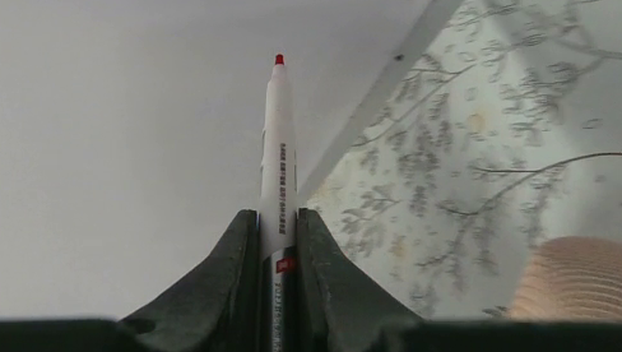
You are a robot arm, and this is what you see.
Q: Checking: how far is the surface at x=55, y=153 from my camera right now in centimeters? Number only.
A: 30.9
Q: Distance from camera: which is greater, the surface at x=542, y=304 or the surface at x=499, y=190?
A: surface at x=499, y=190
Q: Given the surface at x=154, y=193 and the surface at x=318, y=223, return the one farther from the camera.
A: surface at x=154, y=193
